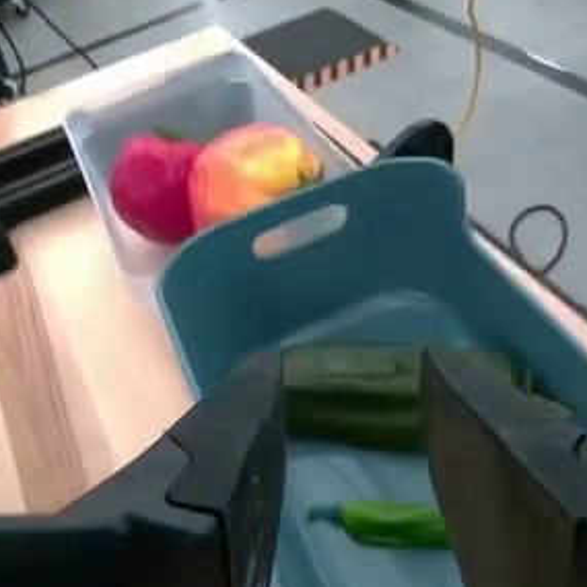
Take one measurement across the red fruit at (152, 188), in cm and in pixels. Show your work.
True size ≈ 5.8 cm
Endpoints: (148, 238), (158, 135)
Size in the image = √((158 − 148)² + (238 − 135)²) = 103 px
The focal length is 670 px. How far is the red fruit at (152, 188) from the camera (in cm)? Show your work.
Distance from the camera = focal length × true size / size in the image = 670 × 5.8 / 103 = 37.7 cm
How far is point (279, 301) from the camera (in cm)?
33.3
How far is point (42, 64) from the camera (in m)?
2.571
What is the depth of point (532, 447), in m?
0.071
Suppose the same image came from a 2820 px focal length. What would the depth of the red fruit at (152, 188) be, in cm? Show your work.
Distance from the camera = focal length × true size / size in the image = 2820 × 5.8 / 103 = 158.8 cm
